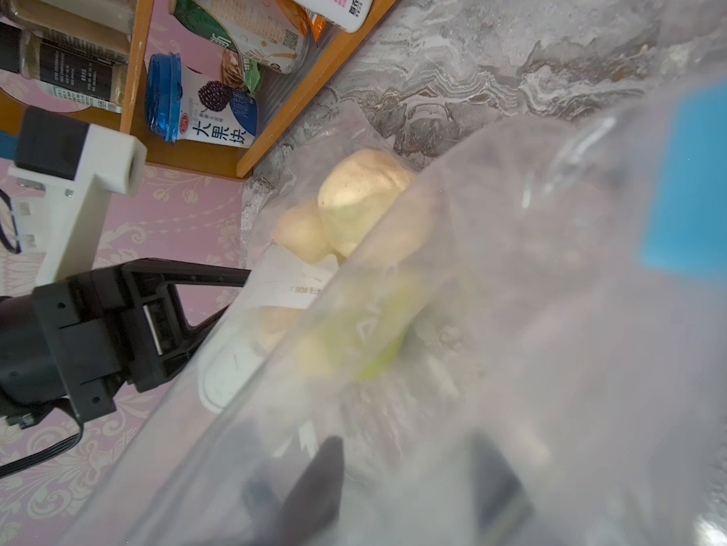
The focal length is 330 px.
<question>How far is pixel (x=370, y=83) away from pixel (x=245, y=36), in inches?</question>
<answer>5.1 inches.</answer>
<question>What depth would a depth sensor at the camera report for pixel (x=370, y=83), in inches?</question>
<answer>11.7 inches.</answer>
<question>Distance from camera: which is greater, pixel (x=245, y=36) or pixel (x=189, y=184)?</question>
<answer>Pixel (x=189, y=184).</answer>
